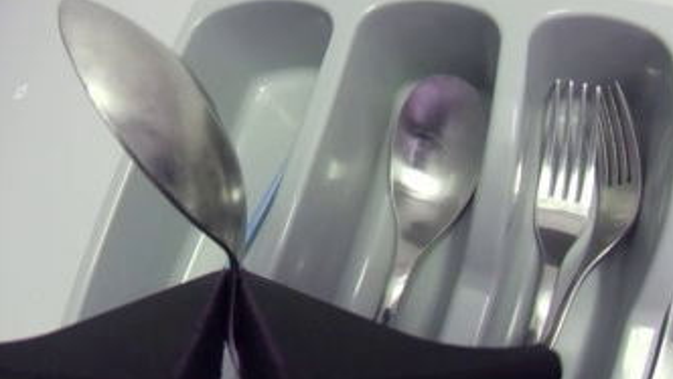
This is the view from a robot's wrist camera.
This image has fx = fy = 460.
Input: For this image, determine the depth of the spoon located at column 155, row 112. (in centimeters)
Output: 7.5 cm
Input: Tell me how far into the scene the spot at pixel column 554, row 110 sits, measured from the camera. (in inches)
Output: 6.8 in
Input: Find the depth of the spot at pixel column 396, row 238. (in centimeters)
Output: 18.8 cm
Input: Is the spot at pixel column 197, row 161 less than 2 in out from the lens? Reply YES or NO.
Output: NO
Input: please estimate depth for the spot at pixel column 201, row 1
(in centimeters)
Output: 20.7 cm
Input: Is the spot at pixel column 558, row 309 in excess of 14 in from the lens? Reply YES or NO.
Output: NO
